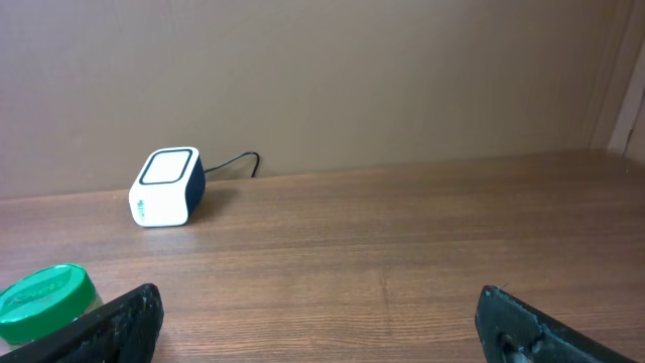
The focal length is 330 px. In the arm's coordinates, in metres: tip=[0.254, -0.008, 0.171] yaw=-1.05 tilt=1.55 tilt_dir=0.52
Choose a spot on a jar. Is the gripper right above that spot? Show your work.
Jar: pixel (52, 296)
Spot straight below the gripper: below the image
Error right in the image ≈ -0.219 m
Error up in the image ≈ 0.118 m
Image right, in the arm's axes = (cos(yaw), sin(yaw)) = (cos(-1.05), sin(-1.05)) = (0.498, -0.867)
Image up, in the arm's axes = (-sin(yaw), cos(yaw)) = (0.867, 0.498)
Move = error right × image right + error up × image up = -0.219 × (0.498, -0.867) + 0.118 × (0.867, 0.498) = (-0.007, 0.249) m
New position = tip + move = (0.254, -0.008) + (-0.007, 0.249) = (0.247, 0.241) m
Length of the move = √((-0.007)² + 0.249²) = 0.249 m
Lined up (within 0.02 m)? 0.249 ≥ 0.02, so no
